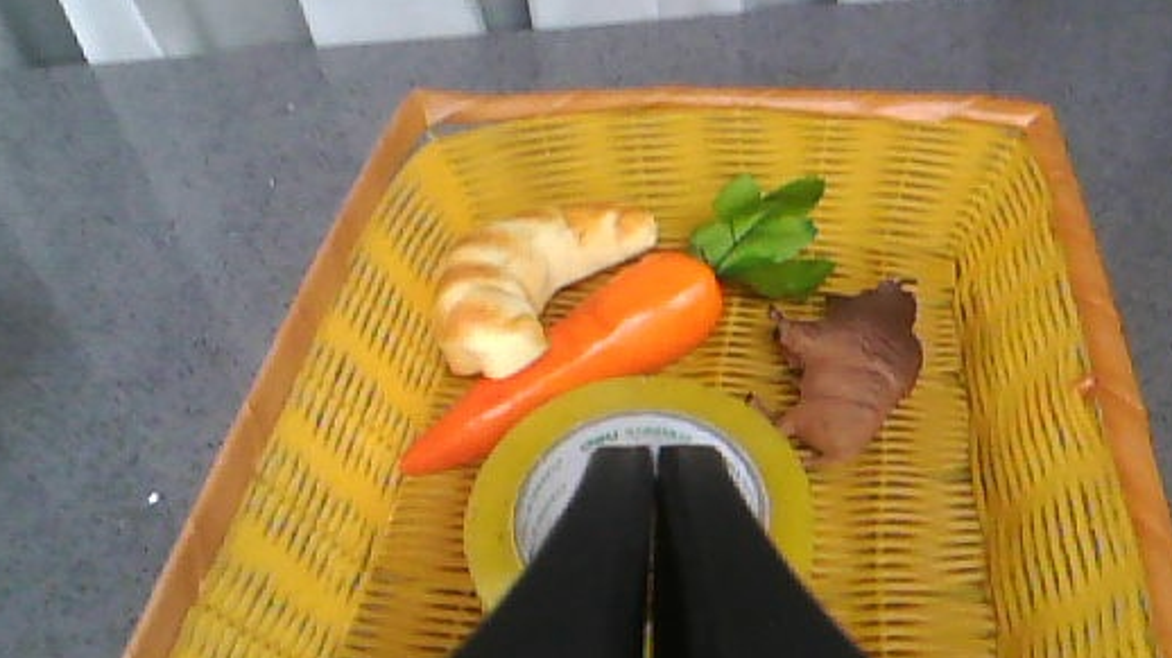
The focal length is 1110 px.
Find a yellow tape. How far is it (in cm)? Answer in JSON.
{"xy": [528, 480], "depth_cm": 36.9}
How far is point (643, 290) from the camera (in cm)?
44.1
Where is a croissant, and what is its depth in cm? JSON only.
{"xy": [507, 270], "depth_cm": 43.5}
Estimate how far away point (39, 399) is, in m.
0.48
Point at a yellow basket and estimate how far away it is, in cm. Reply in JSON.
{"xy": [1001, 559], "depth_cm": 38.0}
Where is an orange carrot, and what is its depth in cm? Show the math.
Pixel: (657, 310)
Opposite edges: (405, 453), (716, 276)
Size in pixels = √((716 − 405)² + (453 − 276)²) = 358 px
Actual size ≈ 13.8 cm
Distance = focal length × actual size ÷ size in pixels = 1110 × 13.8 ÷ 358 = 42.8 cm
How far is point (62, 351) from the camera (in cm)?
49.4
